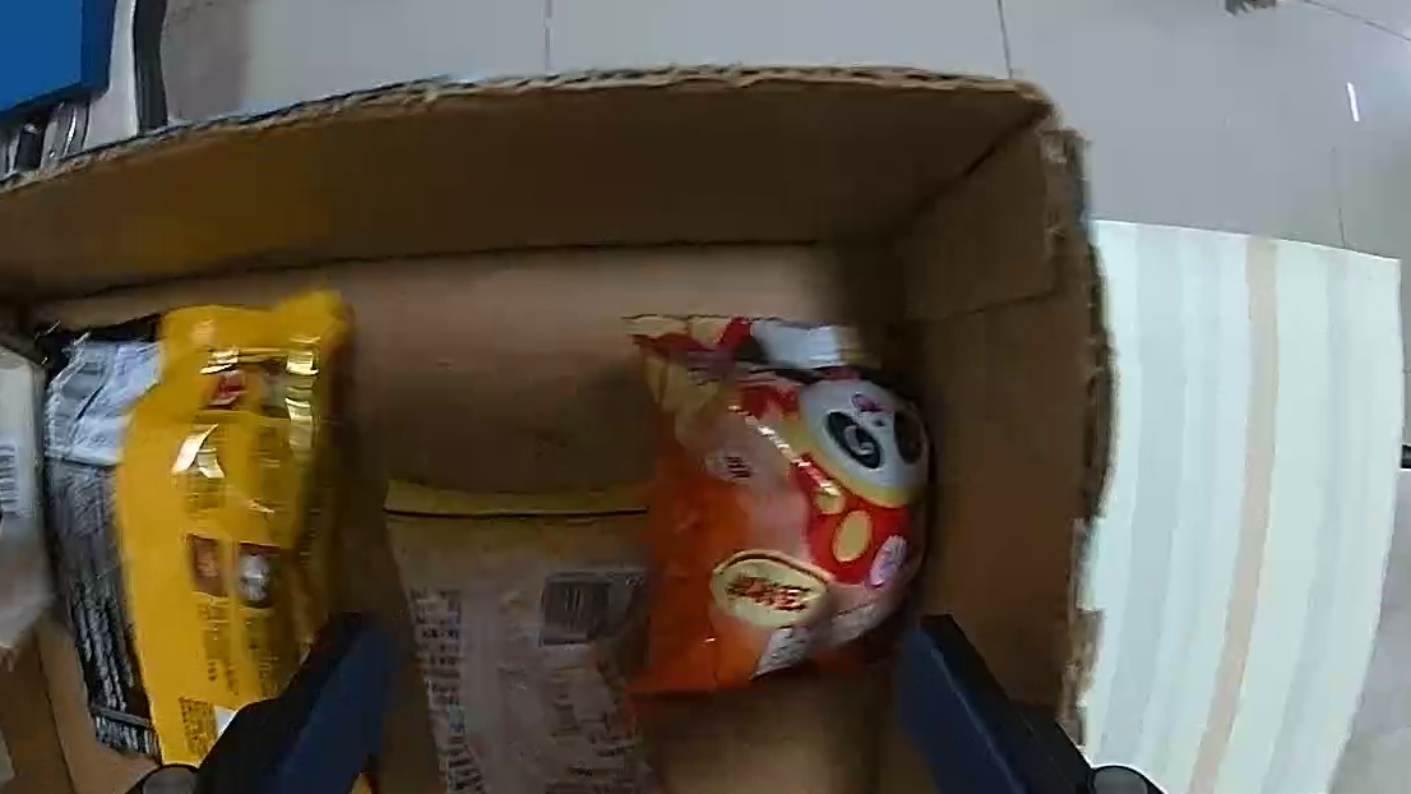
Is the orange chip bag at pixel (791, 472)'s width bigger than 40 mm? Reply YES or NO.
YES
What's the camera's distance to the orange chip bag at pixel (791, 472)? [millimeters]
approx. 177 mm
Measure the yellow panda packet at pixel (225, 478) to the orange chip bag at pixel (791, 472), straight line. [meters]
approx. 0.167 m
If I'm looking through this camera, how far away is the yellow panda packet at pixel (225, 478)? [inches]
approx. 8.6 in
